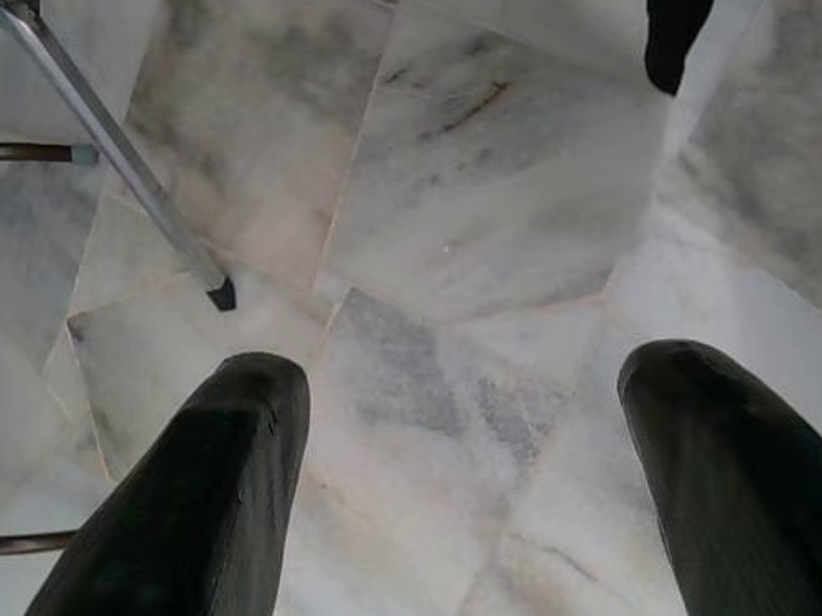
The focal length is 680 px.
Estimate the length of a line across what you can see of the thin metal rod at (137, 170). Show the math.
Actual size ≈ 32.3 cm
Edge pixels: (12, 11), (227, 284)
Size in the image = √((227 - 12)² + (284 - 11)²) = 347 px
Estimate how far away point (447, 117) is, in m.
0.72
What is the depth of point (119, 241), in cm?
82.4
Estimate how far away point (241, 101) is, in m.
0.79
